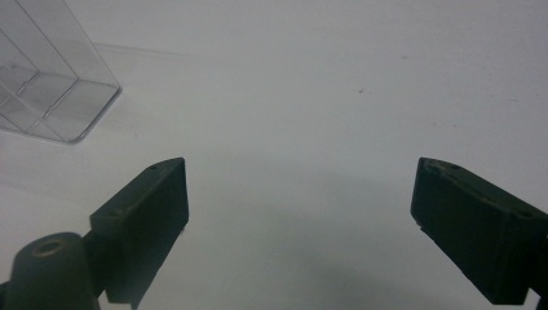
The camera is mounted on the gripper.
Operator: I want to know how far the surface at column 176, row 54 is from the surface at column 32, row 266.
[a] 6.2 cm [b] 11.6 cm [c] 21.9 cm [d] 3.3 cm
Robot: [c]
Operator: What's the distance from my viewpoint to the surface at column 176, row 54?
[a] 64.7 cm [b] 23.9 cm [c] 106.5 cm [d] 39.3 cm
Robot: [b]
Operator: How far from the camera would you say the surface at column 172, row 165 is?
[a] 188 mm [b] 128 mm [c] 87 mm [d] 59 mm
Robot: [c]
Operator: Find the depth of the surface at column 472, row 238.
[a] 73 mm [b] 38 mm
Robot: [a]
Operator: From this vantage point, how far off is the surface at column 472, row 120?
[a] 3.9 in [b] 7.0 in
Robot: [b]
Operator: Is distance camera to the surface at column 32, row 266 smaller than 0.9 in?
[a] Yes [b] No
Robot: [b]
